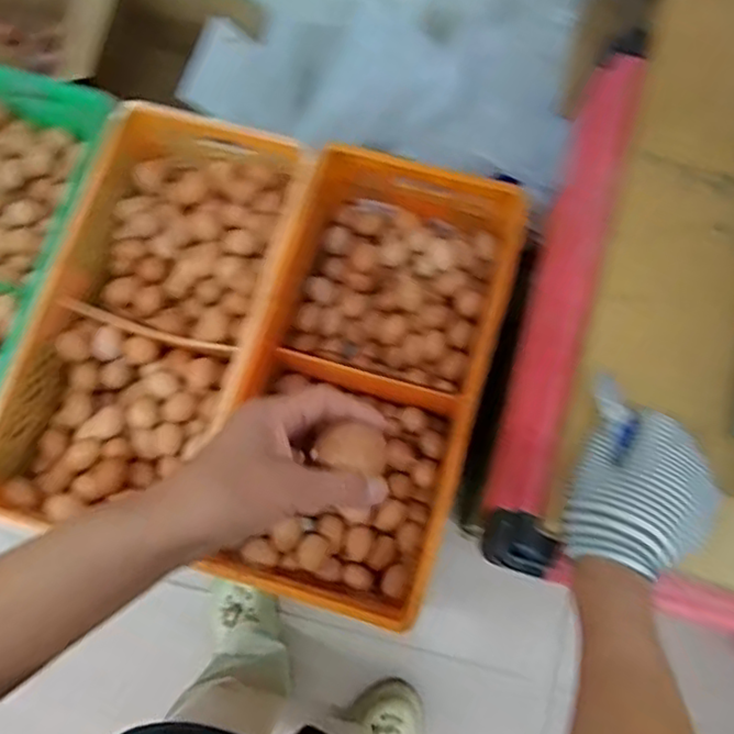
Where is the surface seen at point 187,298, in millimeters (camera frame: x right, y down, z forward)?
(-287, -110, 1088)

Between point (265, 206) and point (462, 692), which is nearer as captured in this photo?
point (265, 206)

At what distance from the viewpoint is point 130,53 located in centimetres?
136.3

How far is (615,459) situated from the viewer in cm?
50.0

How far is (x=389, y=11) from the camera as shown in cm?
125.5

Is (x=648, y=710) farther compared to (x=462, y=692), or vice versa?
(x=462, y=692)

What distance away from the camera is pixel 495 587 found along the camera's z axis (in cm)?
129.0

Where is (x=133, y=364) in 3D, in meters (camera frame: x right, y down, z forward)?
(-0.360, -0.004, 1.049)

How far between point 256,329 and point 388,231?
317 millimetres

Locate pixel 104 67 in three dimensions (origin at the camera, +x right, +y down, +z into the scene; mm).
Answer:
(-525, -599, 1363)

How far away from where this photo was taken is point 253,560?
970 mm

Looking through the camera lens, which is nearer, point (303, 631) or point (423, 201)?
point (423, 201)

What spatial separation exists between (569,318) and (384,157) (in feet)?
1.709

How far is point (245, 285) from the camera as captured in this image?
0.990 meters

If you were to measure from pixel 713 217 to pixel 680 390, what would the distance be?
0.153 metres

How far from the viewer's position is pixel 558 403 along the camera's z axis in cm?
57.6

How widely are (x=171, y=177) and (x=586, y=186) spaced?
0.738 metres

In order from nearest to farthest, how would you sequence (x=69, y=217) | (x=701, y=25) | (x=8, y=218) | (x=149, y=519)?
(x=149, y=519) → (x=701, y=25) → (x=69, y=217) → (x=8, y=218)

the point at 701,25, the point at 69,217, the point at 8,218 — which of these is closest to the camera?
the point at 701,25

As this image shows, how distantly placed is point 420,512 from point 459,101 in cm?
70.1

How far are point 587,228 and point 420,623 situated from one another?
3.078ft

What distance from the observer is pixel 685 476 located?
1.602 ft

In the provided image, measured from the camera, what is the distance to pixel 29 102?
3.612 feet
